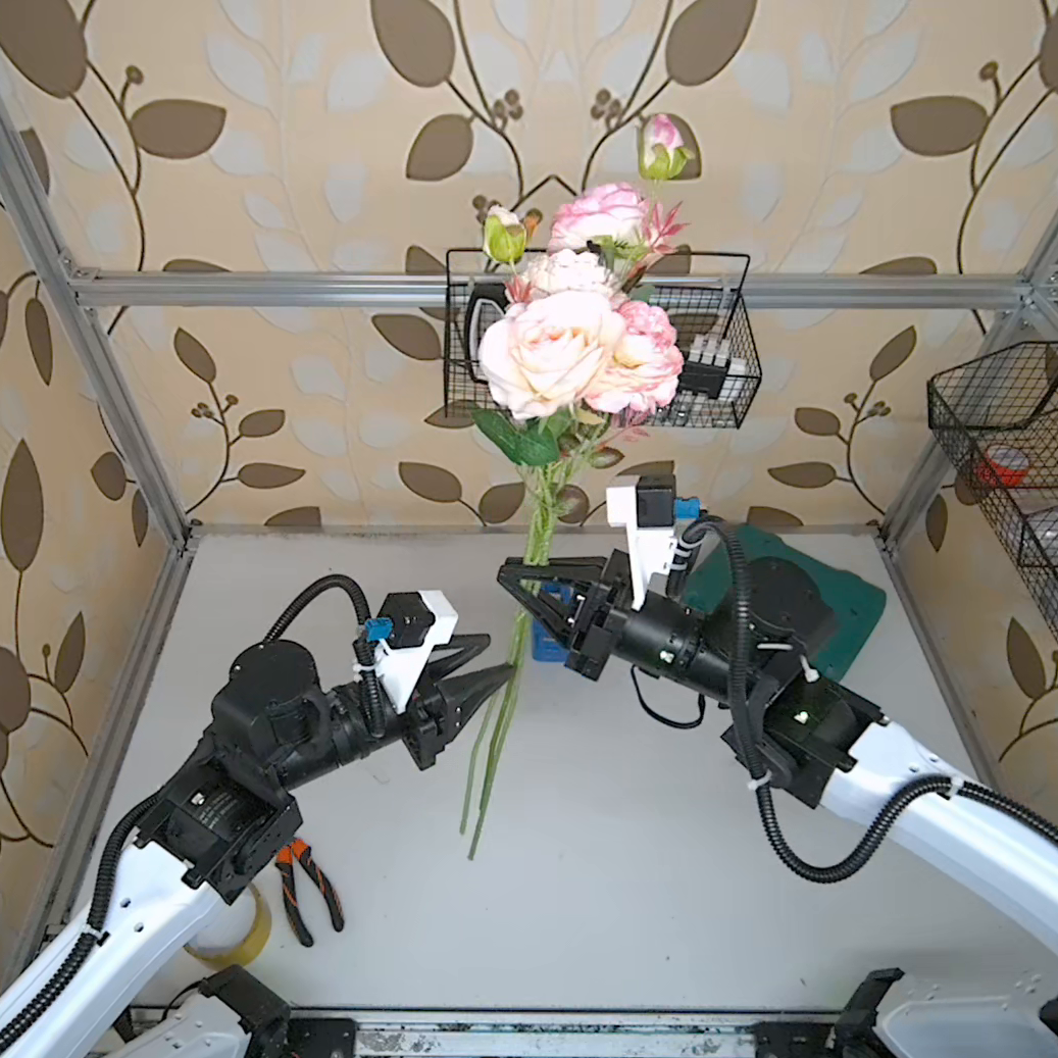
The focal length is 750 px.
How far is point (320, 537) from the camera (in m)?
1.23
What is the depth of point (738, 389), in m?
0.85
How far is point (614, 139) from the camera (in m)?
0.82
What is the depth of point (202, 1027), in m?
0.61
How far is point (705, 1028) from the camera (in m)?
0.78
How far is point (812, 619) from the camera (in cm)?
47.6
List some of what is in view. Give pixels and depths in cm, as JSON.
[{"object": "yellow tape roll", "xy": [250, 948], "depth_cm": 80.2}, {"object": "red small object in basket", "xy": [987, 468], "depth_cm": 82.8}]
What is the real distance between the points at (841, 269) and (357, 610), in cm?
77.8
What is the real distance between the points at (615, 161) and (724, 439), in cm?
44.1
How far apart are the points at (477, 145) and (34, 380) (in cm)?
59.5
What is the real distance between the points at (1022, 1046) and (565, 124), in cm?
91.5
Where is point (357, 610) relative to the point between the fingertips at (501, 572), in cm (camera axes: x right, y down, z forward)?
-10.2, 2.9, -6.0
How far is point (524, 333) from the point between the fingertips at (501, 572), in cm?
20.1
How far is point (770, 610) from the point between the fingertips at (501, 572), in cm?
20.4
